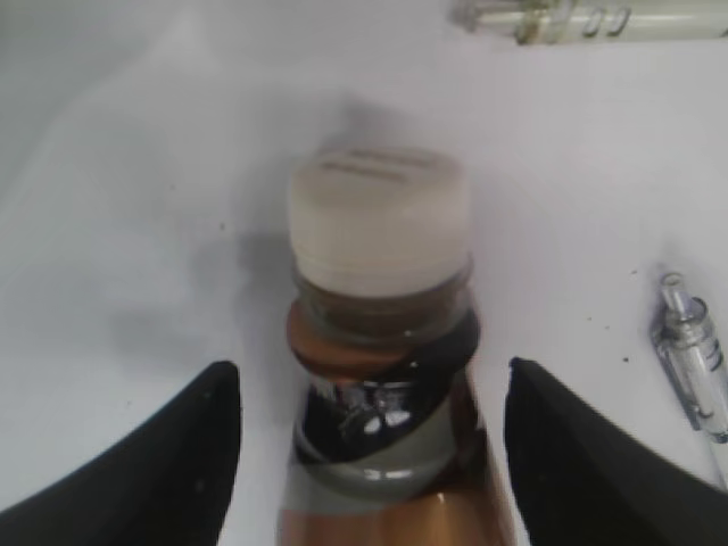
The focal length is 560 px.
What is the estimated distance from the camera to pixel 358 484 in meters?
0.103

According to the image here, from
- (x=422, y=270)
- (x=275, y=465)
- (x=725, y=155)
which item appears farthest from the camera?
(x=275, y=465)

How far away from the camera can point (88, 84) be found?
0.108 metres

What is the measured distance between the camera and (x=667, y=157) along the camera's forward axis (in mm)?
132

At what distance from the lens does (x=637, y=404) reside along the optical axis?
16.8cm

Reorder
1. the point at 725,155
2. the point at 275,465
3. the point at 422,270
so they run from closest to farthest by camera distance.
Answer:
1. the point at 422,270
2. the point at 725,155
3. the point at 275,465

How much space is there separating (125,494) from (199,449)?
21 millimetres

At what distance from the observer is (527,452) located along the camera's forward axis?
0.351 feet

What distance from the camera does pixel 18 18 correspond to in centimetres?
10.2

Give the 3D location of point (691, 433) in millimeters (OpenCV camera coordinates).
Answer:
(102, 56, 177)

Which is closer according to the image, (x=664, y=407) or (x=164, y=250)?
(x=164, y=250)

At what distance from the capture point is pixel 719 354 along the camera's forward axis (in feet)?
0.506

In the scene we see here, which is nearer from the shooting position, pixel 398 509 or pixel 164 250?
pixel 398 509

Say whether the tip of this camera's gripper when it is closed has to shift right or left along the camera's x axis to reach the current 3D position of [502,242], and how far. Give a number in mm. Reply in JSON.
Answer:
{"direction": "right", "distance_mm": 31}

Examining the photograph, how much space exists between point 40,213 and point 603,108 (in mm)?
123

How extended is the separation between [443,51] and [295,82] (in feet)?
0.101

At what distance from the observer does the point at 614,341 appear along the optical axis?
0.511 feet

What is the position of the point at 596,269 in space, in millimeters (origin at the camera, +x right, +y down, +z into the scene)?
(59, 4, 144)

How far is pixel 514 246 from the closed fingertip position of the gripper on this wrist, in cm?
5.1

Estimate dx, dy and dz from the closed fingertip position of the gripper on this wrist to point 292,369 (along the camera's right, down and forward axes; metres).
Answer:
(-0.021, -0.002, 0.024)

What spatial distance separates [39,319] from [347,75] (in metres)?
0.088

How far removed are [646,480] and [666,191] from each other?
3.30 inches

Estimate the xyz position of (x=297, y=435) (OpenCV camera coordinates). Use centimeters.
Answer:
(-1.4, 3.7, 11.5)

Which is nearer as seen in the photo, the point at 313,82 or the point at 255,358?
the point at 313,82

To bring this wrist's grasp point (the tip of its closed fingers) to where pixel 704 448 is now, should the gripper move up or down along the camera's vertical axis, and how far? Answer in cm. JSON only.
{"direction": "down", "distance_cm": 3.0}

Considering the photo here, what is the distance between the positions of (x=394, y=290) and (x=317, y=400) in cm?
2.9

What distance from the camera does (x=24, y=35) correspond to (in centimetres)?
10.3
